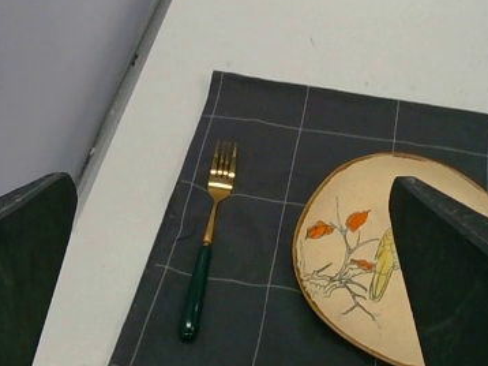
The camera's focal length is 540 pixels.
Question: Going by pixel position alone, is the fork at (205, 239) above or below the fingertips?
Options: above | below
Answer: below

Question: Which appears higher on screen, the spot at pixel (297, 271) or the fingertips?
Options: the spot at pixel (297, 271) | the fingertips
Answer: the fingertips

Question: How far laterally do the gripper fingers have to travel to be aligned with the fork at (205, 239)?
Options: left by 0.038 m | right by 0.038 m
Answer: left by 0.038 m

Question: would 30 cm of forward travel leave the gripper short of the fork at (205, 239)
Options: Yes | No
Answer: No

